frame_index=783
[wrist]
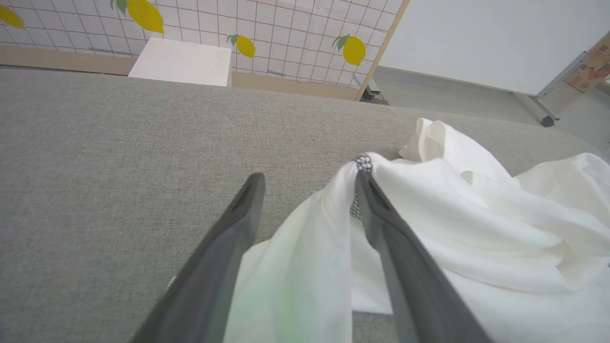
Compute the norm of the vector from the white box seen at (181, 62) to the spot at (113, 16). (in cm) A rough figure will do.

20 centimeters

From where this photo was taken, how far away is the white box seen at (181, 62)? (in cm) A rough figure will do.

60 centimeters

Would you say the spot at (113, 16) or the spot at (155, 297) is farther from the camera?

the spot at (113, 16)

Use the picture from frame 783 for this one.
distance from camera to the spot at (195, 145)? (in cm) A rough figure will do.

18 centimeters

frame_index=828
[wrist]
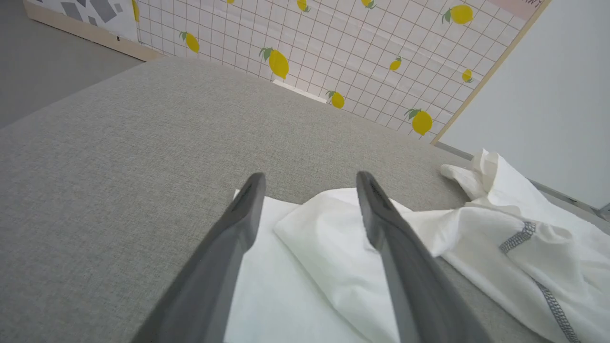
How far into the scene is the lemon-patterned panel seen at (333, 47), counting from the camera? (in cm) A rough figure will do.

79 centimeters

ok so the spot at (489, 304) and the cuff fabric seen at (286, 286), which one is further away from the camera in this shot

the spot at (489, 304)

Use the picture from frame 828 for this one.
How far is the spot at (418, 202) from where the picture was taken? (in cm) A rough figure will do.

26 centimeters

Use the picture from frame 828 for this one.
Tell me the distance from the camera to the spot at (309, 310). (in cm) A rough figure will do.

15 centimeters

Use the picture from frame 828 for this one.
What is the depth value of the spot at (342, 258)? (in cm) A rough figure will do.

17 centimeters

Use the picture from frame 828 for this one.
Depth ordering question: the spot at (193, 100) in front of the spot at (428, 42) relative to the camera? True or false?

true

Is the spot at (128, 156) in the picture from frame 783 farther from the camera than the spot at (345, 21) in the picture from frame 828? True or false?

false

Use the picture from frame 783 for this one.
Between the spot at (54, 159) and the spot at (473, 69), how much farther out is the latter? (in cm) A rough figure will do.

92 centimeters

